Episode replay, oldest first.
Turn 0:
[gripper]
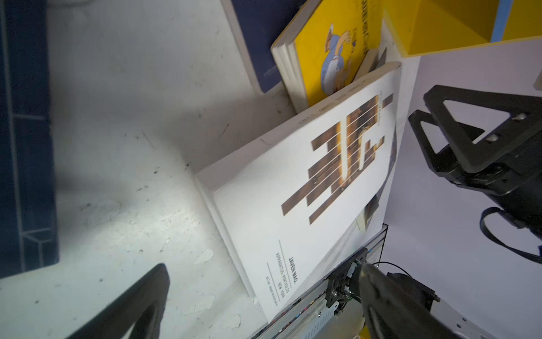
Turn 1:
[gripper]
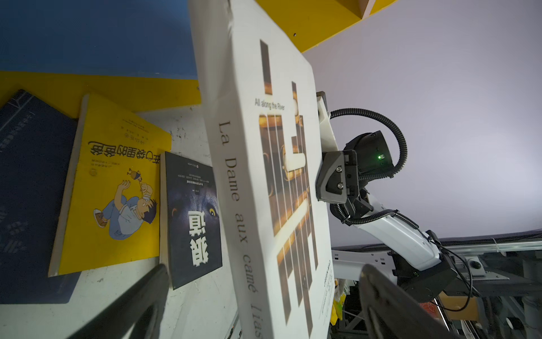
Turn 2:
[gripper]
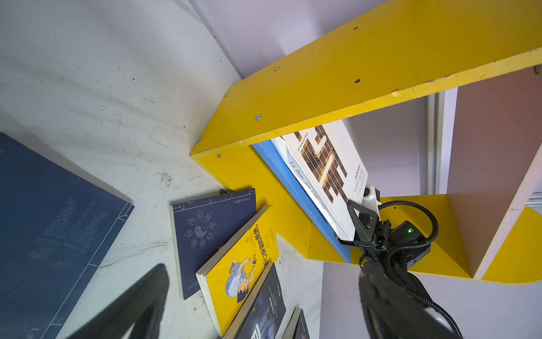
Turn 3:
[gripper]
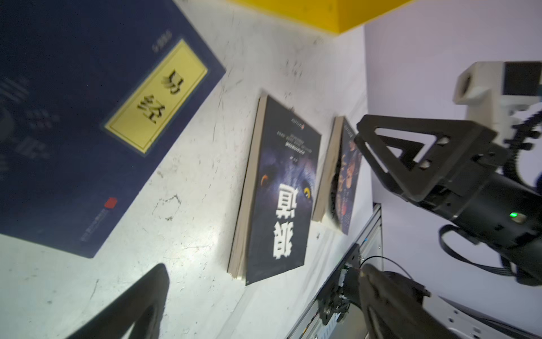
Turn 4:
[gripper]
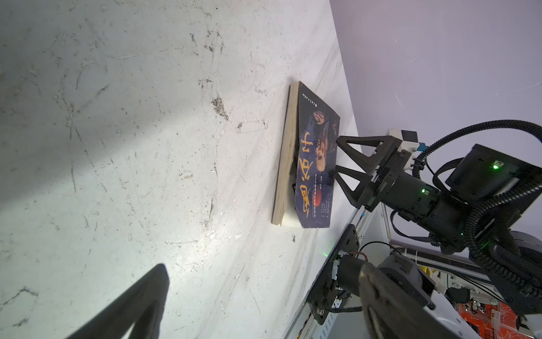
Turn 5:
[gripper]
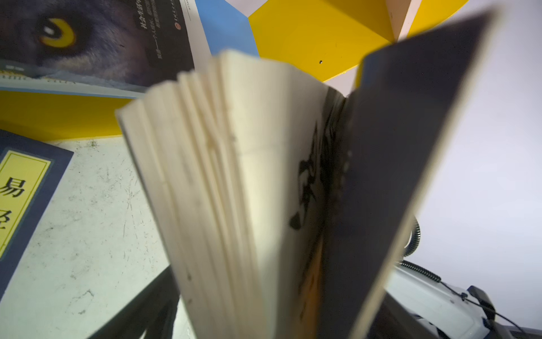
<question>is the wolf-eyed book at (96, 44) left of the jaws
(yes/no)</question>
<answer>Yes.</answer>
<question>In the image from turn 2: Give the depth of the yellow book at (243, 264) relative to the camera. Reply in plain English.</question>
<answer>Looks like 370mm.</answer>
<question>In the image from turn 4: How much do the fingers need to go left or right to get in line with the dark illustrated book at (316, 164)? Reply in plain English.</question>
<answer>I'd say 91mm to the right.</answer>
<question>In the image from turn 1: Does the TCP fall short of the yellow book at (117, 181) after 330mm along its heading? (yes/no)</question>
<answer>No.</answer>
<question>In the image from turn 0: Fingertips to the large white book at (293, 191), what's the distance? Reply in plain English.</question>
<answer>About 81mm from the large white book at (293, 191).</answer>
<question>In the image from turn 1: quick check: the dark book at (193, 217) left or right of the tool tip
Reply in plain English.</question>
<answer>That's left.</answer>
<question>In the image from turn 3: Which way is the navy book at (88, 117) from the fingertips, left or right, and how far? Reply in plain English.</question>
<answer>I'd say 120mm to the left.</answer>
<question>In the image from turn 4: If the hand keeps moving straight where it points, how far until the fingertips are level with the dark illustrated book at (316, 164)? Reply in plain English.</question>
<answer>It's 234mm.</answer>
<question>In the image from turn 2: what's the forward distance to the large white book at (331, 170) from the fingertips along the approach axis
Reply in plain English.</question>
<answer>Close to 259mm.</answer>
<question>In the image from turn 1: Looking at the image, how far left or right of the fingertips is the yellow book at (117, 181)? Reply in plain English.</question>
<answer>Roughly 205mm to the left.</answer>
